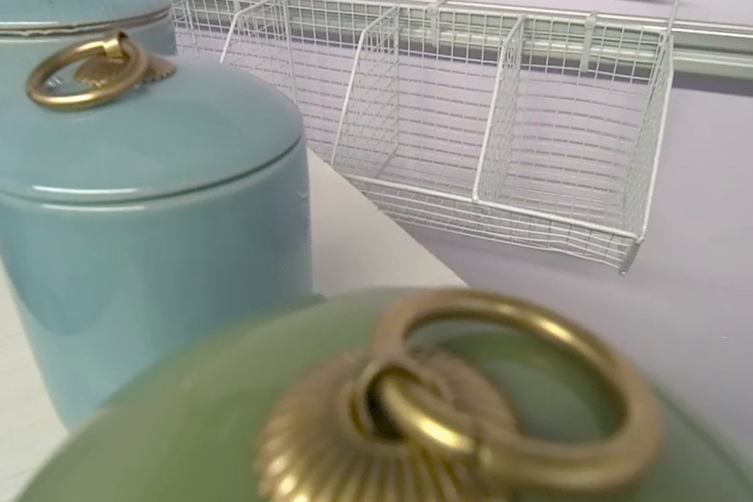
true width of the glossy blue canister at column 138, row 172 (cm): 7
